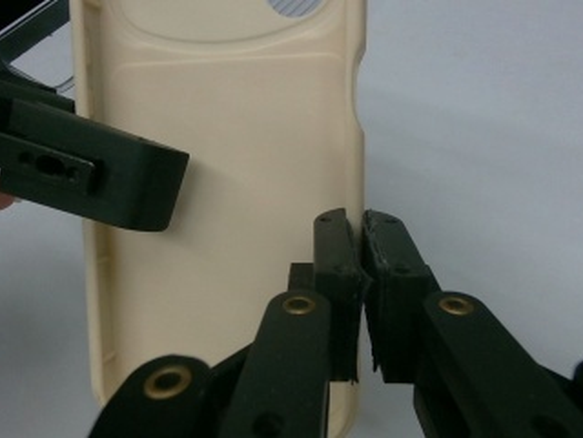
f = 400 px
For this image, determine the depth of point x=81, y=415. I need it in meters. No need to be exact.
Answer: 0.19 m
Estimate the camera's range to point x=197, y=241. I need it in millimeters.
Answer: 101 mm
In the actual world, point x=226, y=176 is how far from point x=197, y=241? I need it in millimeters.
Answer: 18 mm
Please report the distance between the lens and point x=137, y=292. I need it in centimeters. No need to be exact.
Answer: 10 cm
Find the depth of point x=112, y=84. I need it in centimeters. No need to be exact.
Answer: 10 cm
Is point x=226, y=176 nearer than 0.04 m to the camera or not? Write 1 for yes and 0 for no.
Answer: 0
